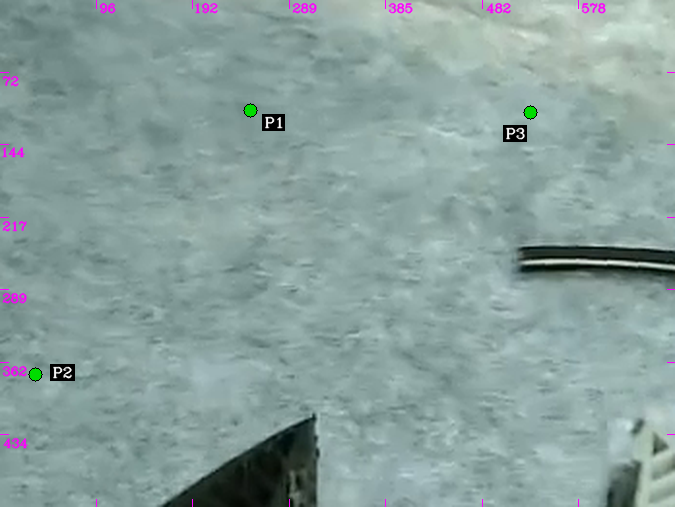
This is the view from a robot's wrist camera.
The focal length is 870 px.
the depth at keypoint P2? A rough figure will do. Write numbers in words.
Nineteen centimetres

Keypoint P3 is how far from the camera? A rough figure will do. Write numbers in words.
Sixteen centimetres

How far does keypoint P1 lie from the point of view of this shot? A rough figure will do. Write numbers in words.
Sixteen centimetres

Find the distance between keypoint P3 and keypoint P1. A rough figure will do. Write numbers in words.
Five centimetres

